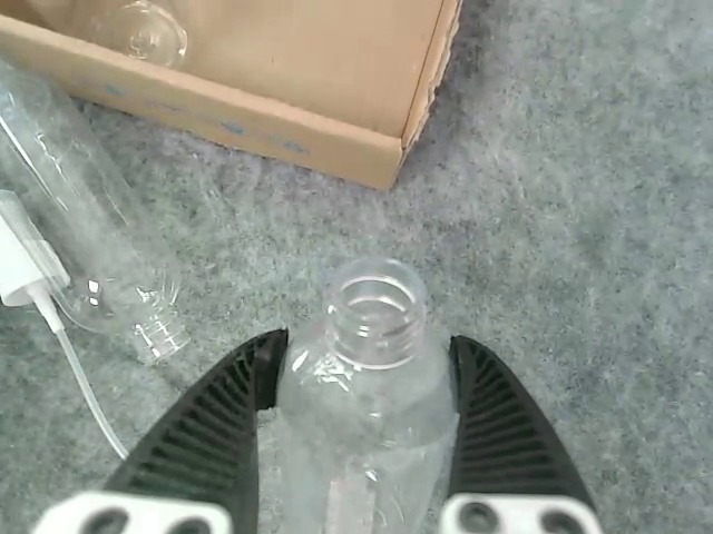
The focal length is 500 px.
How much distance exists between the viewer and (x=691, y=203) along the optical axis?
229 mm

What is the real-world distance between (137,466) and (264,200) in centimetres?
15.3

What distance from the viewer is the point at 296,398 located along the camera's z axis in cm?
12.3

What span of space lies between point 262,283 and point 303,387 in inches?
3.96

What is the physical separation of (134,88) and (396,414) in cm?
14.8

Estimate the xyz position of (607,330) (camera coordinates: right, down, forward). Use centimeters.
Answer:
(10.3, 2.7, 21.6)

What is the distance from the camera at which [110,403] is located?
20.7 centimetres

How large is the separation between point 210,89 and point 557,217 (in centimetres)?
15.1

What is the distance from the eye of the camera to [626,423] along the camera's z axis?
0.689ft

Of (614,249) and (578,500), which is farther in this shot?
(614,249)

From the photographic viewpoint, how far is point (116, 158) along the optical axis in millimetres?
221

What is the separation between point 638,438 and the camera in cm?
20.9

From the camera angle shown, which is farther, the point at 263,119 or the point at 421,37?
the point at 421,37

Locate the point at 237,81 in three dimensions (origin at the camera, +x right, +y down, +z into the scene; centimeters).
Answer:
(-5.8, -8.4, 22.6)

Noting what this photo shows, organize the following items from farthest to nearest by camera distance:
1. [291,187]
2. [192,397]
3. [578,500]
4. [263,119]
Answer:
[291,187] → [263,119] → [192,397] → [578,500]

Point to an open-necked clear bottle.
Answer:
[373,317]

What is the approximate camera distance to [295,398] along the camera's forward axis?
0.123 meters

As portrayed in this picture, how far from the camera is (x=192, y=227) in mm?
222
